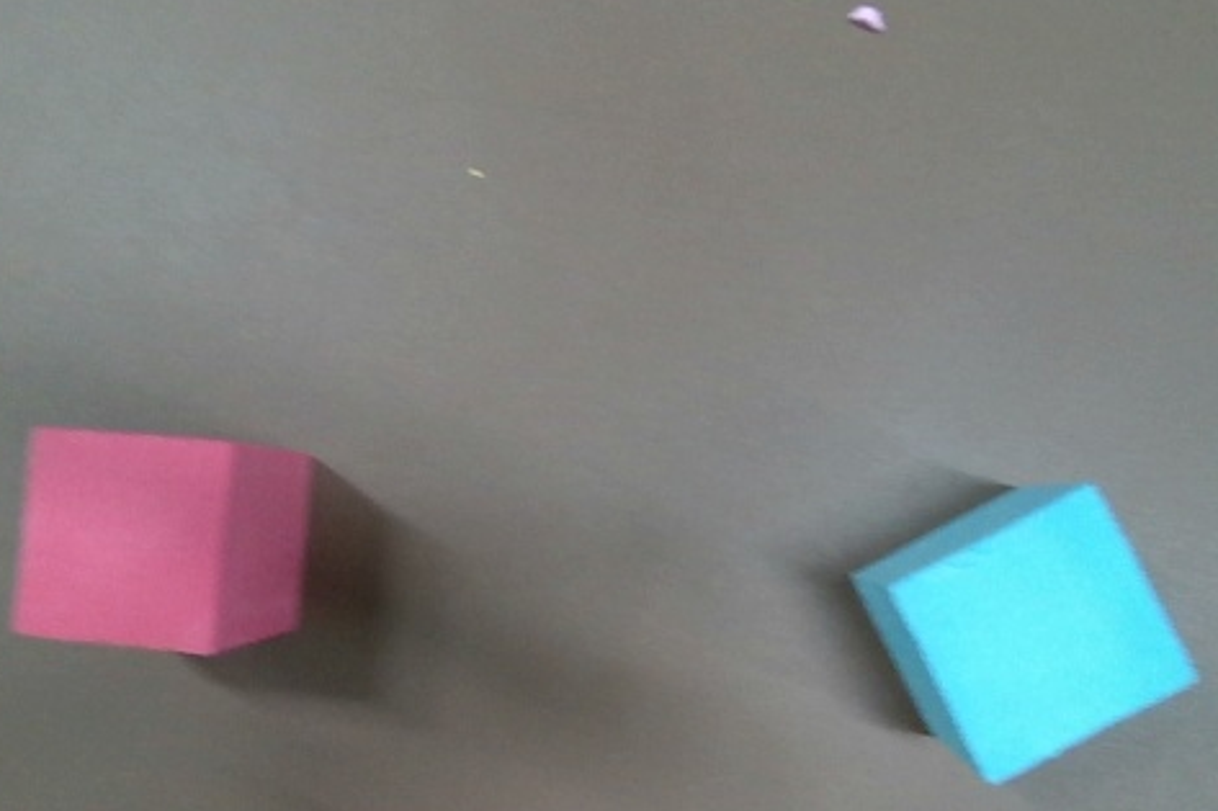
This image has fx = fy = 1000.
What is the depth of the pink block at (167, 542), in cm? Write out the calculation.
Actual size ≈ 8.0 cm
Endpoints: (21, 529), (303, 556)
Size in the image = √((303 - 21)² + (556 - 529)²) = 283 px
Depth = focal length · actual size / size in the image = 1000 · 8.0 / 283 = 28.3 cm
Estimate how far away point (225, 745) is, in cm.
33.3
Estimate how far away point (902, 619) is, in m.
0.264
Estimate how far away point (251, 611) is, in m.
0.296
